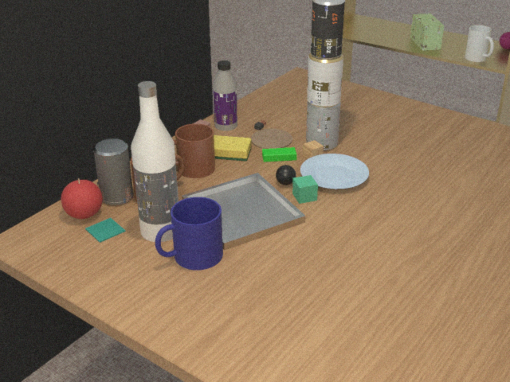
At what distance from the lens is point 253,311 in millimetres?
1163

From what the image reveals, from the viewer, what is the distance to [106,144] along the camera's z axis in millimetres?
1390

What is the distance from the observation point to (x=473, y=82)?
3720 millimetres

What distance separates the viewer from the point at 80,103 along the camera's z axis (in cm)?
184.8

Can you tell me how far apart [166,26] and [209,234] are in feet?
3.214

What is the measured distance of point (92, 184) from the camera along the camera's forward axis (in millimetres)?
1373

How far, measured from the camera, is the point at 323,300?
3.888ft

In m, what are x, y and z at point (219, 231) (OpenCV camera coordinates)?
(-0.062, 0.072, 1.242)

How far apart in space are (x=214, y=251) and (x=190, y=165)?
30.3 cm

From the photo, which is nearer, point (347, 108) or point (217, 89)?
point (217, 89)

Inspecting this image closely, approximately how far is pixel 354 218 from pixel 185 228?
359 millimetres

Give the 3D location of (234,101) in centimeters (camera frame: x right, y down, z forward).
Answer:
(-4.8, -21.0, 166.7)

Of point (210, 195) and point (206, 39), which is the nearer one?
point (210, 195)

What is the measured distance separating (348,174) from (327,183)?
0.197 ft

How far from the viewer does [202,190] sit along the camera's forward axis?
144.3 centimetres

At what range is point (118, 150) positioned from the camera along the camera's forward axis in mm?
1368

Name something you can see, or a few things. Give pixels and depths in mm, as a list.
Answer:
- mug (196,151): 1479 mm
- block (312,150): 1551 mm

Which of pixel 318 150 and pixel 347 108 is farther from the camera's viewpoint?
pixel 347 108
